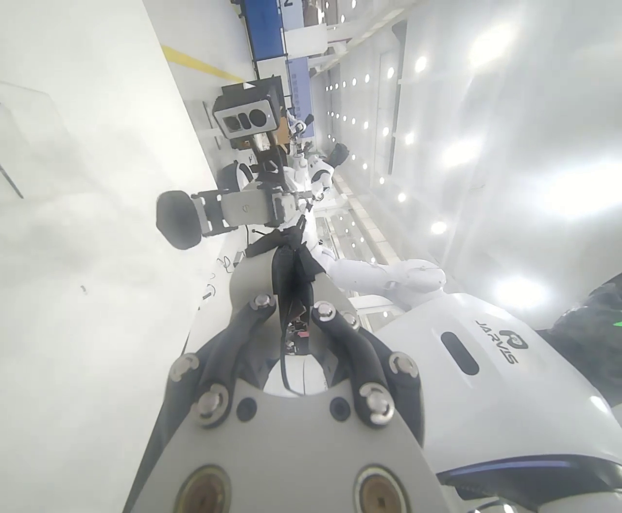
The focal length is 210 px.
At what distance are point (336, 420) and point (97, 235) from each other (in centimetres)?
35.8

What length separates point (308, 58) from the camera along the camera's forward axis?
18.772 feet

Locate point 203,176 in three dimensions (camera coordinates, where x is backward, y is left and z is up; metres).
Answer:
(-0.623, 0.275, 0.226)

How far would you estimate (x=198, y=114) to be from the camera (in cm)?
216.3

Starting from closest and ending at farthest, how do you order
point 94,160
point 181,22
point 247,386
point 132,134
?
1. point 247,386
2. point 94,160
3. point 132,134
4. point 181,22

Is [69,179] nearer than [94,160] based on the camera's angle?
Yes

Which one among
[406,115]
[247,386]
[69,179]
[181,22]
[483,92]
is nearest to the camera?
[247,386]

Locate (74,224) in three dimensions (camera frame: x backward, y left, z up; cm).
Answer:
(-25.5, 26.5, 3.5)

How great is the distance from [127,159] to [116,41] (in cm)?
20.9

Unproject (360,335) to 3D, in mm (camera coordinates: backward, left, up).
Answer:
(-82, -23, -31)

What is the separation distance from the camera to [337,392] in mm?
64

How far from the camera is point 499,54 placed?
10.505 feet

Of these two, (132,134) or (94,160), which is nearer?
(94,160)

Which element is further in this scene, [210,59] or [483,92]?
[483,92]

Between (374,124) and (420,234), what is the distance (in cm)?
343.8

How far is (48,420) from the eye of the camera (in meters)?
0.202

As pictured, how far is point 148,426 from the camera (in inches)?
12.02

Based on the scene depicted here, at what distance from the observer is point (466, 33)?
3.536 metres

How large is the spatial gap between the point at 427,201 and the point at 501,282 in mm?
2115

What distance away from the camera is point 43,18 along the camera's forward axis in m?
0.258

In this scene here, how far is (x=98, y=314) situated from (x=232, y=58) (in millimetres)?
5023

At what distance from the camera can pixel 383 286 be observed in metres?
0.556

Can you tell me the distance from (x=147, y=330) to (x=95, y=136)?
28.7 centimetres
